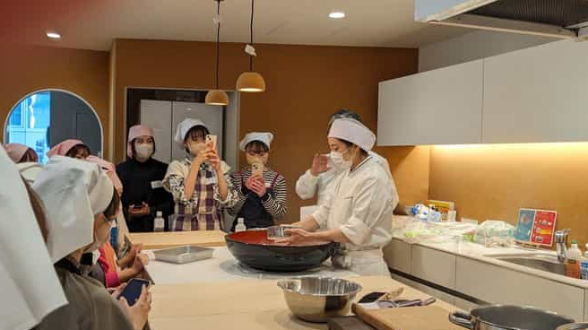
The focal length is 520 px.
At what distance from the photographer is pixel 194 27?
4.35m

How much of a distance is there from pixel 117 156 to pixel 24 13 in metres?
1.45

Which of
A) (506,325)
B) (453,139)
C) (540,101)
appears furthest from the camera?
(453,139)

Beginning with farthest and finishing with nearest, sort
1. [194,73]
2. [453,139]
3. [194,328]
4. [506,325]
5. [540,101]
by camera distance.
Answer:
[194,73] > [453,139] > [540,101] > [194,328] > [506,325]

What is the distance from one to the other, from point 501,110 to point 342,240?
1.67 meters

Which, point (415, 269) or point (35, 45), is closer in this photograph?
point (415, 269)

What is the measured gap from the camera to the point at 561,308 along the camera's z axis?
2545 millimetres

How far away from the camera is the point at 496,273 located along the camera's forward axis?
293cm

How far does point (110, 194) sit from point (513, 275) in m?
2.31

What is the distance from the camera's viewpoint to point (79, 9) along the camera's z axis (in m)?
3.90

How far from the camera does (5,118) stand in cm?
527

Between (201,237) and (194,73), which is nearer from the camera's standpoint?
(201,237)

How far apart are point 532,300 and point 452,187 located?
1.86 meters

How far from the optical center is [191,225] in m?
3.68

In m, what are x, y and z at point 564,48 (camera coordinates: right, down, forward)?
(1.52, -0.65, 3.00)

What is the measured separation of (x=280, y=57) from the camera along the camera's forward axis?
16.2ft

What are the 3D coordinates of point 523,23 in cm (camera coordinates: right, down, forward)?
(56, -34, 130)

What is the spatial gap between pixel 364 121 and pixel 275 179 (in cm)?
140

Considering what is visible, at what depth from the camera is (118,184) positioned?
252 centimetres

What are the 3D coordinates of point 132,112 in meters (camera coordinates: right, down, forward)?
(-1.62, -0.53, 5.21)

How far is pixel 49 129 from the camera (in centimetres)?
736

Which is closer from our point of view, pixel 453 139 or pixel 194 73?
pixel 453 139

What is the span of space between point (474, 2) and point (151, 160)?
3468mm
